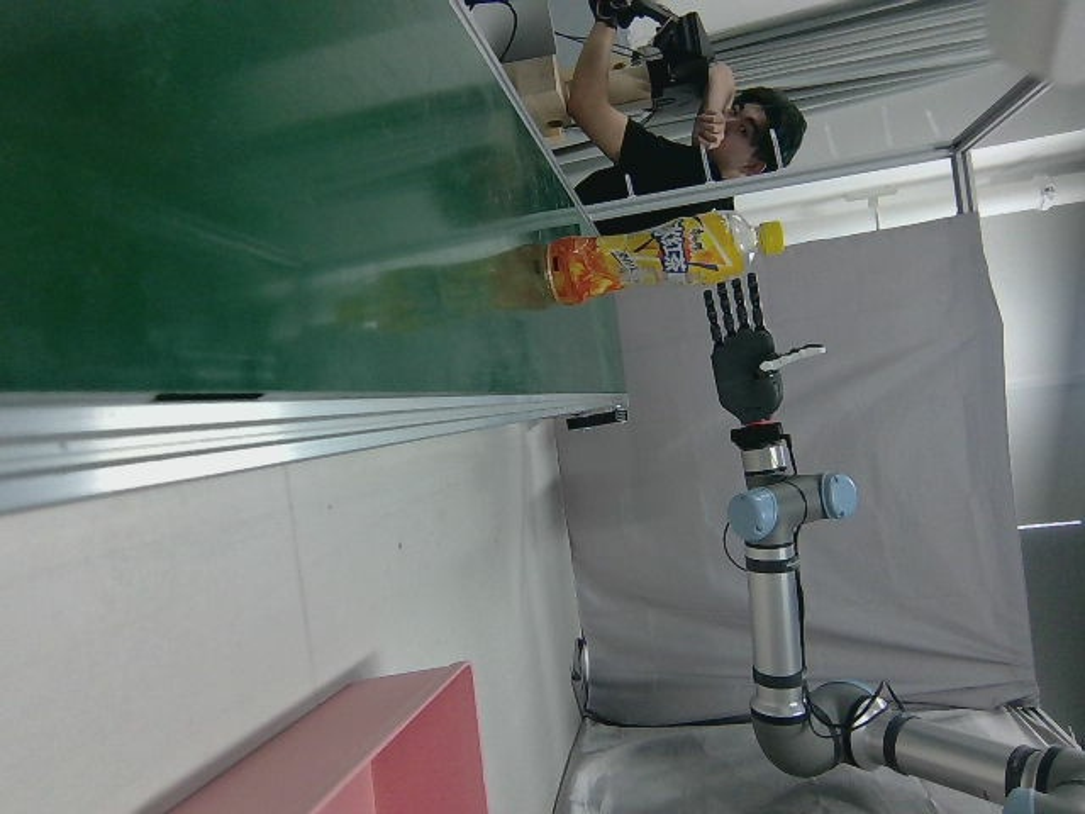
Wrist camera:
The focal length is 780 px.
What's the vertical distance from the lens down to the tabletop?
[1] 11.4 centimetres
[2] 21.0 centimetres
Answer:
[1] 11.4 centimetres
